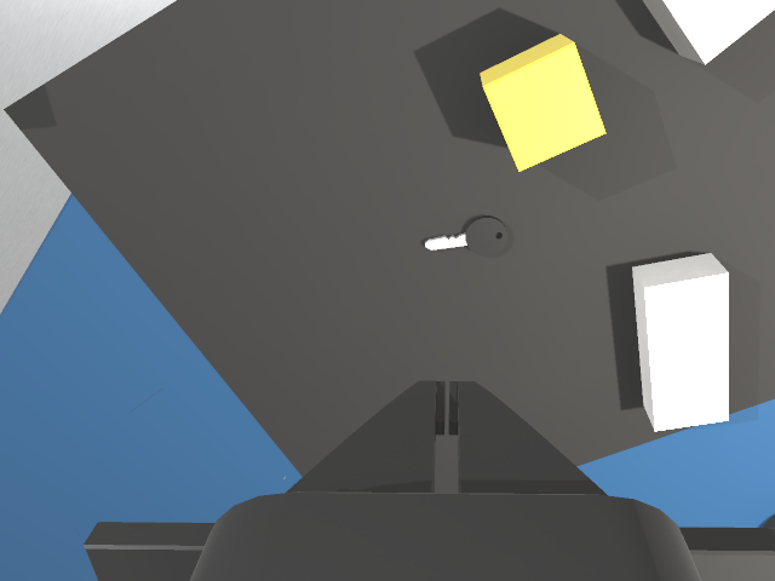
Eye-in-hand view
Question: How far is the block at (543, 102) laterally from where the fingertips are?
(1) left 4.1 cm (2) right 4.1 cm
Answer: 2

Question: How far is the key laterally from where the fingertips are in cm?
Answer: Right 1.5 cm

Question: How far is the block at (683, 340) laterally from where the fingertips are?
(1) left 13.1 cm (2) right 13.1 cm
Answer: 2

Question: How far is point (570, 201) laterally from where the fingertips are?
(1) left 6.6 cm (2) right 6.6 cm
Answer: 2

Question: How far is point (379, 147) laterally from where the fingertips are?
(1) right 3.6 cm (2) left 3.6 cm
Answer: 2

